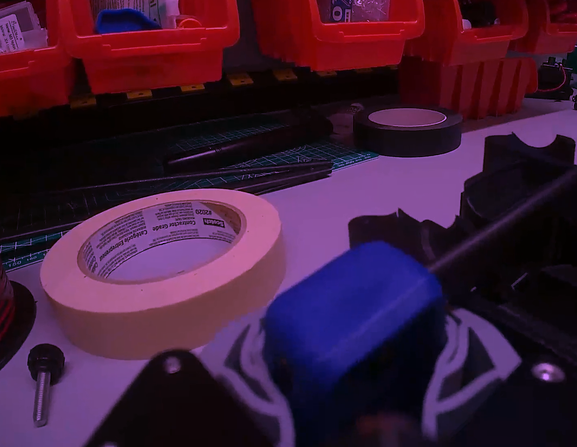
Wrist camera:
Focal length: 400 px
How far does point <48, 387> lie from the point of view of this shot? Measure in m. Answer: 0.148 m from the camera.
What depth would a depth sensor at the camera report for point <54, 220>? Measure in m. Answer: Somewhere near 0.270 m.
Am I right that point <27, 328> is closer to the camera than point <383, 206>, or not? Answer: yes
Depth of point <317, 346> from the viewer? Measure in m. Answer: Its depth is about 0.081 m.
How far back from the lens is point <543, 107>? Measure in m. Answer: Close to 0.478 m.
